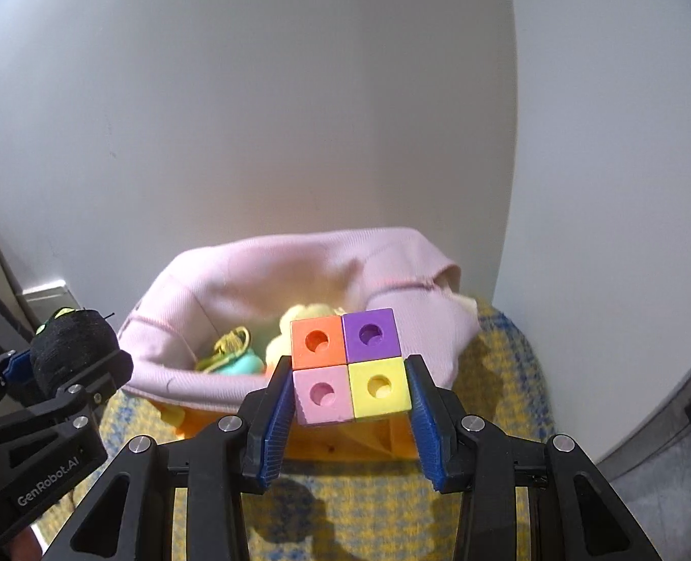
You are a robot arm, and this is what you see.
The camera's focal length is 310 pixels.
<question>How far away does pixel (x=543, y=202) sit from the point where this was shot?
A. 133 centimeters
B. 31 centimeters
C. 15 centimeters
D. 64 centimeters</question>
<answer>B</answer>
<question>Of pixel (x=309, y=173) and pixel (x=376, y=530), which one is farther from the camera?
A. pixel (x=309, y=173)
B. pixel (x=376, y=530)</question>
<answer>A</answer>
<question>Please determine how far apart pixel (x=271, y=525) and pixel (x=87, y=282) are.
A. 226 centimeters
B. 62 centimeters
C. 430 centimeters
D. 119 centimeters</question>
<answer>B</answer>
<question>Report the depth value at pixel (x=87, y=282).
A. 52 centimeters
B. 34 centimeters</question>
<answer>A</answer>
